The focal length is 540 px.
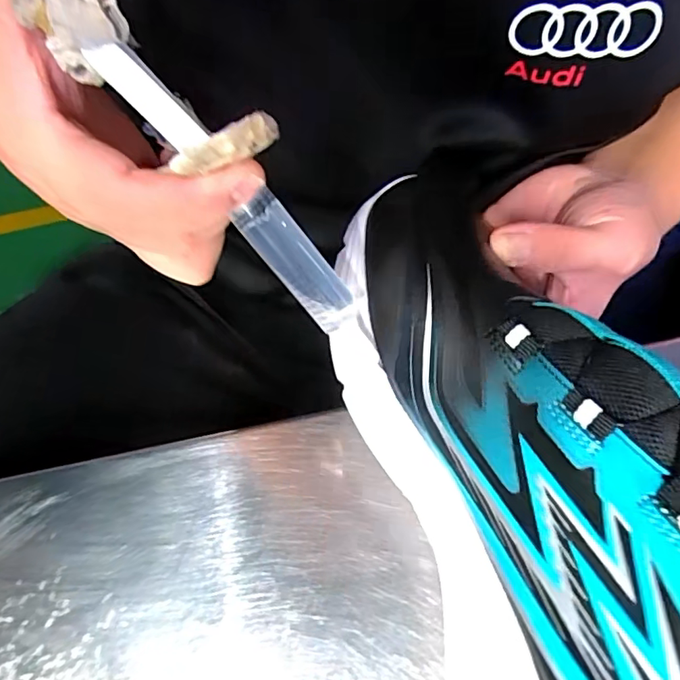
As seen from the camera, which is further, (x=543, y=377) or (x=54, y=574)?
(x=54, y=574)

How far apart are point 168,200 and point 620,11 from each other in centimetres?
18.8

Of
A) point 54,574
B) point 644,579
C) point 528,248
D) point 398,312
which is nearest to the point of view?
point 644,579

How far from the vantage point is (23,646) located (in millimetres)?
245

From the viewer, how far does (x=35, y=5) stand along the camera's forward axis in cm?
14.2

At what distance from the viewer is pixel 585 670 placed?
0.505ft

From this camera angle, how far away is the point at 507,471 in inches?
6.71

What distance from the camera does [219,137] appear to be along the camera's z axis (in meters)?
0.146

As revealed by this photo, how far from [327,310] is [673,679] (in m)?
0.137

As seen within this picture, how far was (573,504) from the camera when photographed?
0.155 meters

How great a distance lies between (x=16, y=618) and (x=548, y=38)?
0.346 metres

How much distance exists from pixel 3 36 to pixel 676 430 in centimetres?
22.3

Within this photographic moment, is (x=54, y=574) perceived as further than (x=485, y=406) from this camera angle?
Yes

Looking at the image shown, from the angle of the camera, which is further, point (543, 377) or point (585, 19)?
point (585, 19)

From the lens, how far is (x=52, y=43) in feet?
0.496

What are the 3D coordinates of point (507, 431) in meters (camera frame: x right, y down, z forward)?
(0.052, 0.028, 0.171)

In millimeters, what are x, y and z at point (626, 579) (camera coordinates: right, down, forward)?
(74, 62, 145)

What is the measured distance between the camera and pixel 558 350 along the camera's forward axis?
0.170 m

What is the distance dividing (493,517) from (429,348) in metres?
0.059

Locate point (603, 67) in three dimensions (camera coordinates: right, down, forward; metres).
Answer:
(0.110, -0.114, 0.222)

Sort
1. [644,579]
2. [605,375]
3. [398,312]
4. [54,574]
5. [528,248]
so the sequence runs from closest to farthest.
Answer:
[644,579] → [605,375] → [398,312] → [528,248] → [54,574]

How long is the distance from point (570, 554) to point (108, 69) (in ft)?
0.636

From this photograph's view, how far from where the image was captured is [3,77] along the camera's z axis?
158mm
